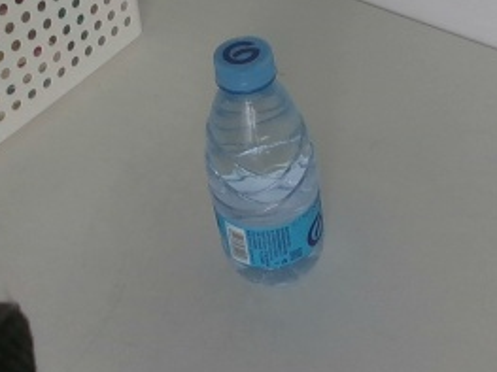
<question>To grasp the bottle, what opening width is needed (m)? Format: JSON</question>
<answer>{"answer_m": 0.058}</answer>
